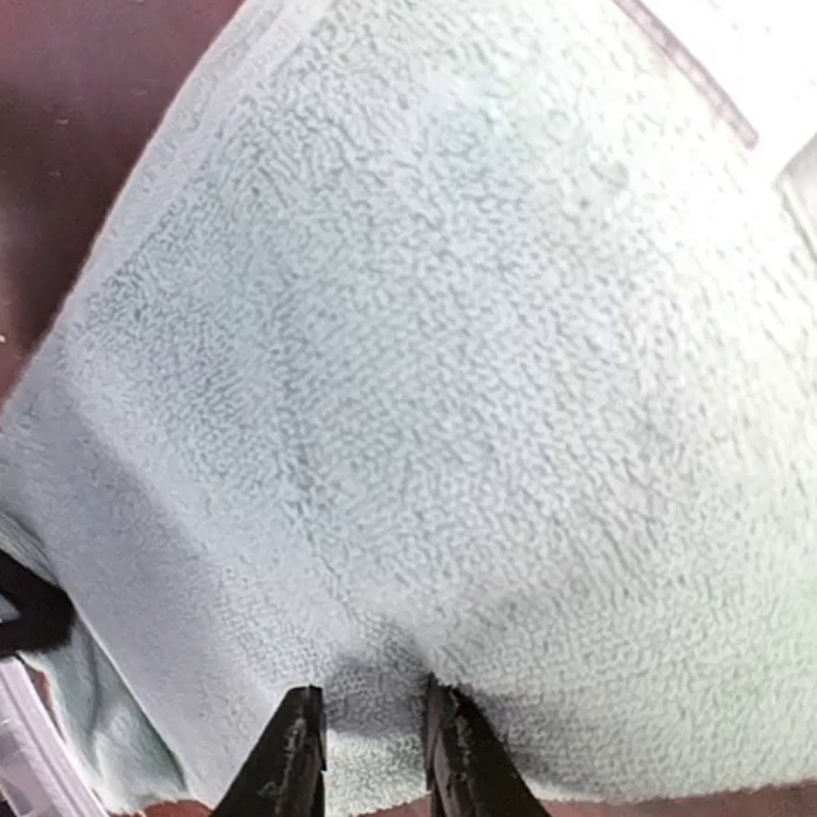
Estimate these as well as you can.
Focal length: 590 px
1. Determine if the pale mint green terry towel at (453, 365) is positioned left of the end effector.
No
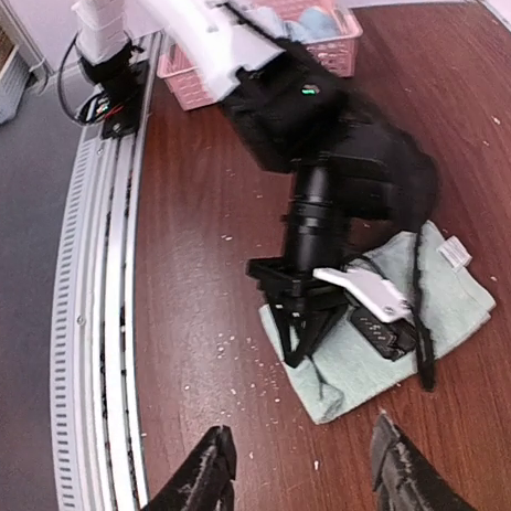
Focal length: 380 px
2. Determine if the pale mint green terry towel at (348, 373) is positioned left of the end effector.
No
